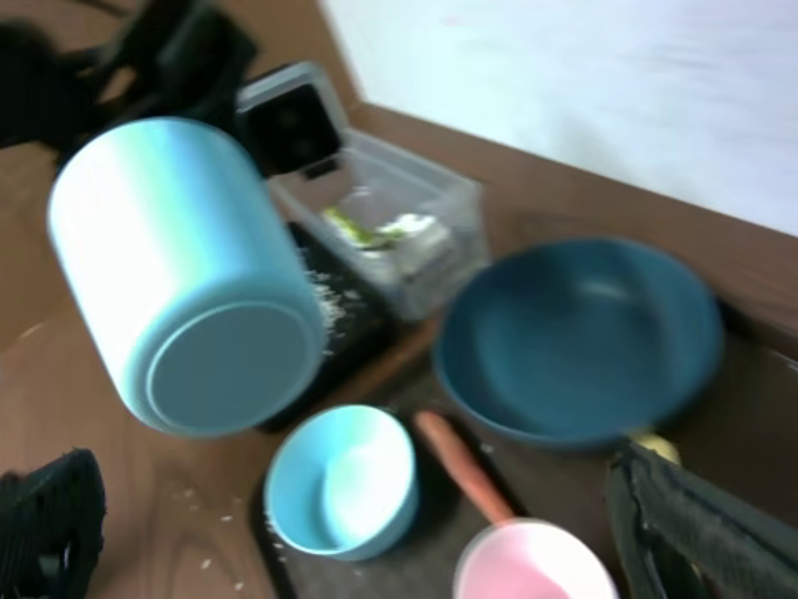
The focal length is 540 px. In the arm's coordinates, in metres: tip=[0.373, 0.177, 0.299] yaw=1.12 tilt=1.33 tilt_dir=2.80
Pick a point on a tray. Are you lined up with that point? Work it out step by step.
Tray: pixel (775, 438)
Spot straight below the gripper: below the image
Error right in the image ≈ 0.170 m
Error up in the image ≈ 0.158 m
Image right, in the arm's axes = (cos(yaw), sin(yaw)) = (cos(1.12), sin(1.12)) = (0.436, 0.900)
Image up, in the arm's axes = (-sin(yaw), cos(yaw)) = (-0.900, 0.436)
Move = error right * image right + error up * image up = 0.170 * (0.436, 0.900) + 0.158 * (-0.900, 0.436) = (-0.068, 0.222) m
New position = tip + move = (0.373, 0.177) + (-0.068, 0.222) = (0.305, 0.399) m
Length of the move = sqrt((-0.068)^2 + 0.222^2) = 0.232 m
Lined up (within 0.02 m)? 0.232 >= 0.02, so no
